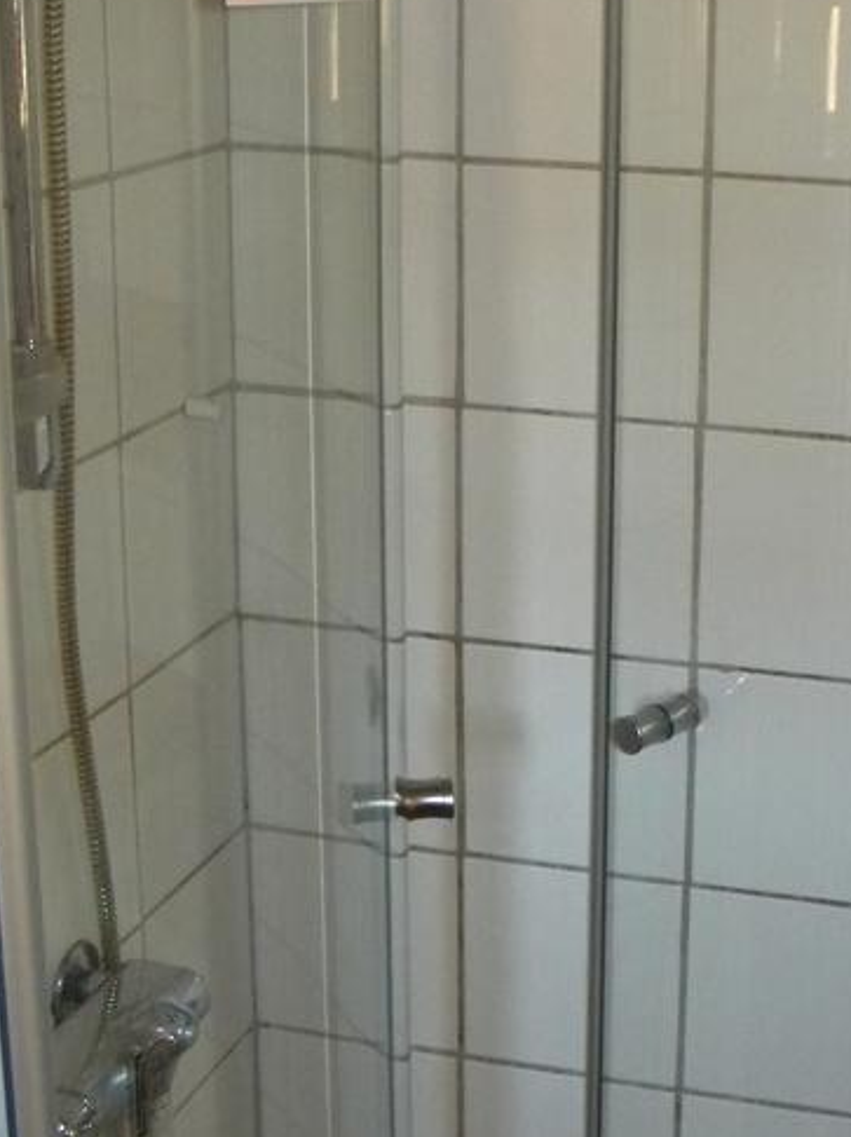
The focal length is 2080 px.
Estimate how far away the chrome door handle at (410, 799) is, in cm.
153.0
